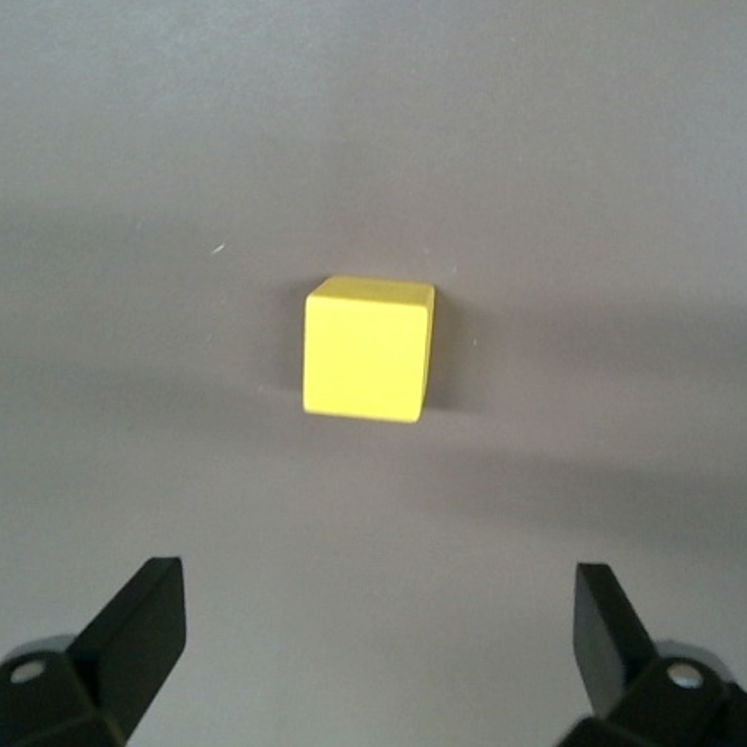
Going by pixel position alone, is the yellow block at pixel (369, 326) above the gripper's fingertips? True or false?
True.

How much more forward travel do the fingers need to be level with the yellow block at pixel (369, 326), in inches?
4.4 in.

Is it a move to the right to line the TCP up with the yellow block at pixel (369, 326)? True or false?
False.

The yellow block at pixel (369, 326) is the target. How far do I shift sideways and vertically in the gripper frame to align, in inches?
Left by 0.5 in and up by 2.0 in.

